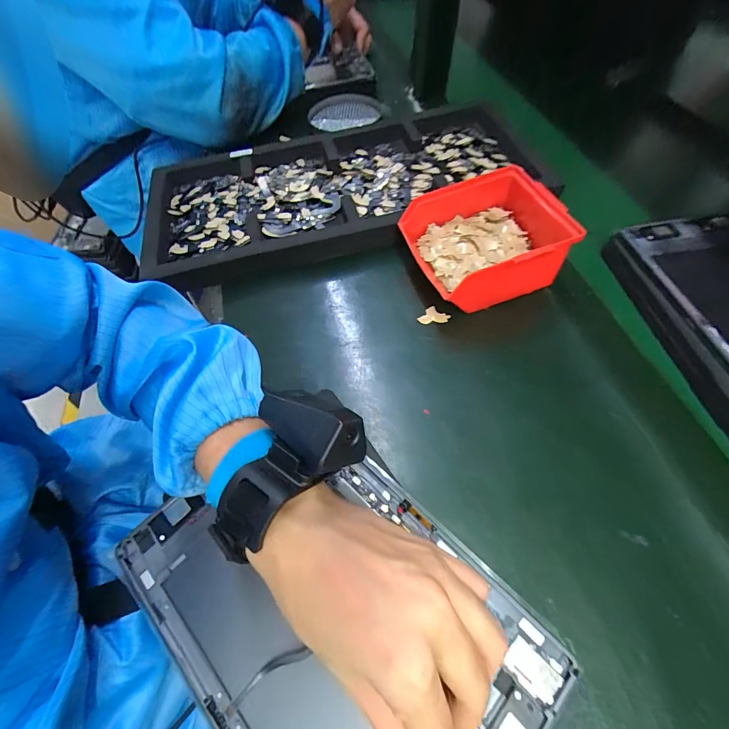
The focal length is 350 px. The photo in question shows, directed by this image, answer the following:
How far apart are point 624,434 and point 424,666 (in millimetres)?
255

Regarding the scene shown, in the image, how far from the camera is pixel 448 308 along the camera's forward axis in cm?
36.8

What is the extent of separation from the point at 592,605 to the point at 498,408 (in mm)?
150

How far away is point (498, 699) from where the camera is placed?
19.7cm

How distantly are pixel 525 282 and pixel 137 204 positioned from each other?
0.669 m

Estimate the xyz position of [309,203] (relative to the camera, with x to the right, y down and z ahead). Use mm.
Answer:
(-71, -205, 455)

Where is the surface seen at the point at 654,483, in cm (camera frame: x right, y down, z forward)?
(22.1, 9.1, 27.4)

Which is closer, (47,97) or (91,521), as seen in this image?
(91,521)

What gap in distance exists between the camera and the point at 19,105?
521mm

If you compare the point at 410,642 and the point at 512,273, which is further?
the point at 512,273

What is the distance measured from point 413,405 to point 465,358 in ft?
0.232

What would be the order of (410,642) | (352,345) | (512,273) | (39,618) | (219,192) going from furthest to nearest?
(219,192) > (352,345) > (512,273) > (39,618) > (410,642)

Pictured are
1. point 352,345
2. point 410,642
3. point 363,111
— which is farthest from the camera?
point 363,111

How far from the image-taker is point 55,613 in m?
0.235

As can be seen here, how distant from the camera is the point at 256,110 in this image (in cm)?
52.3

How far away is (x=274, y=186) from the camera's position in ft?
1.534

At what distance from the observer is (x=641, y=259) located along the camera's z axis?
36.0cm

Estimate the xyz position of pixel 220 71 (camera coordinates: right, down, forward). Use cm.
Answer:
(-19.5, -39.6, 48.2)

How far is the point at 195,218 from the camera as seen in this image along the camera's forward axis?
446 millimetres

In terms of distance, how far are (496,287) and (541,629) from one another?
0.264m

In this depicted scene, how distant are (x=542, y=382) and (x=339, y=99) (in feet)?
1.820

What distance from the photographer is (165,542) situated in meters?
0.246
